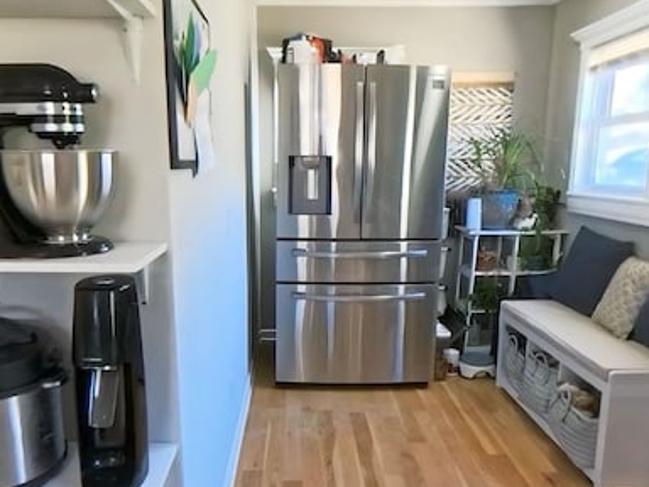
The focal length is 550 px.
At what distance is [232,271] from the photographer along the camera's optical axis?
245cm

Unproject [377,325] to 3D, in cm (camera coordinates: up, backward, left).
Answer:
(-49, -326, -31)

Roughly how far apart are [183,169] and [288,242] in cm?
181

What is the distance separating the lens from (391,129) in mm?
3103

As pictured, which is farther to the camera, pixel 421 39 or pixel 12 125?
pixel 421 39

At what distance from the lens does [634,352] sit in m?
2.44

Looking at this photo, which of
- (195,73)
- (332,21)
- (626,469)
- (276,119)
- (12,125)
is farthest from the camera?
(332,21)

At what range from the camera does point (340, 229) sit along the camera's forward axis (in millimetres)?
3170

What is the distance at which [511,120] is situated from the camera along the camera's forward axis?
389cm

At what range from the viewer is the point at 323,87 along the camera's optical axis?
3044 mm

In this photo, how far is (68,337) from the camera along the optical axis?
1247mm

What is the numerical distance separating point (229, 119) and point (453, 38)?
6.80 ft

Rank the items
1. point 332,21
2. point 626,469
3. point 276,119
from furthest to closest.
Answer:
point 332,21, point 276,119, point 626,469

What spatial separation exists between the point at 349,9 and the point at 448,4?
25.7 inches

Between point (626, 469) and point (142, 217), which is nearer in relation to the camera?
point (142, 217)

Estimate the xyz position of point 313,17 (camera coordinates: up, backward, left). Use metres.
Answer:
(1.49, -3.76, 0.08)

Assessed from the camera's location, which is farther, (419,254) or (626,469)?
(419,254)

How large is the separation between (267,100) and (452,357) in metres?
2.13

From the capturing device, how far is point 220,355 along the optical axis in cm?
204

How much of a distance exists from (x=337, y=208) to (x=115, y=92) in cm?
203

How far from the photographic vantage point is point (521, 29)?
3.84 m

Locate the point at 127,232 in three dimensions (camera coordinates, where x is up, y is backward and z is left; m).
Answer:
(0.02, -1.21, 0.44)

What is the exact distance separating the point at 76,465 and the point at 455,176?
315 cm
